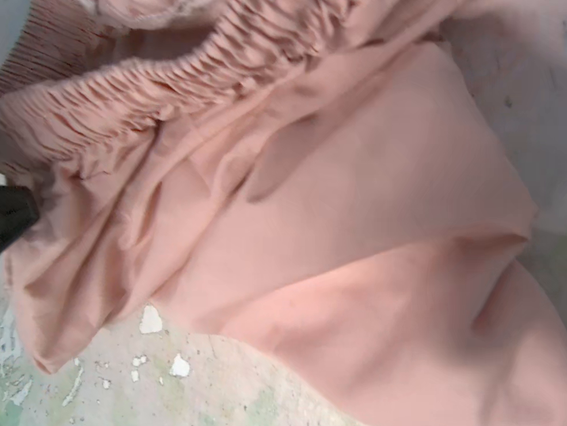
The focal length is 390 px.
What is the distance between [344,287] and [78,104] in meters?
0.125

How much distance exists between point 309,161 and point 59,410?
0.297 meters

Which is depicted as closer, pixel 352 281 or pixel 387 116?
pixel 387 116

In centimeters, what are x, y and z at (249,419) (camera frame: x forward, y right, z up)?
(22.3, -1.7, -10.9)

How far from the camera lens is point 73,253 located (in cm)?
21.1

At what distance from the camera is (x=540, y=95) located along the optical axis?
142 millimetres

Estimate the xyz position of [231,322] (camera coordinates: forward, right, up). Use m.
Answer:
(0.194, -0.023, -0.050)

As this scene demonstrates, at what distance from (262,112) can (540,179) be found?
0.115 m

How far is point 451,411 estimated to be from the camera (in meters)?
0.128

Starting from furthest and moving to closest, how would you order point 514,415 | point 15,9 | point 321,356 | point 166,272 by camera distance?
point 15,9, point 166,272, point 321,356, point 514,415

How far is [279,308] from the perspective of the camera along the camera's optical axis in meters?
0.175

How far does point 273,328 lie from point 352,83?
107 millimetres

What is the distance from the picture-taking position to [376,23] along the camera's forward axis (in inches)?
5.31

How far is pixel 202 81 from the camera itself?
0.153 metres

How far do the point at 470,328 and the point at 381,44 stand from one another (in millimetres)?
103

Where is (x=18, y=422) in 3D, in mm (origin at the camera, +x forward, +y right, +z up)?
(359, -207, -158)

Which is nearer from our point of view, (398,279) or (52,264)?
(398,279)

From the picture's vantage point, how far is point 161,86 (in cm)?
15.9

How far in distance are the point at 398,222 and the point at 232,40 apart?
8.0 centimetres

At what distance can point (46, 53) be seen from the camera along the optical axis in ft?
0.705

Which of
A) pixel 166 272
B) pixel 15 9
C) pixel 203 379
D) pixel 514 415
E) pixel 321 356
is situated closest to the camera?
pixel 514 415

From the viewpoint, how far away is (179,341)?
256 mm
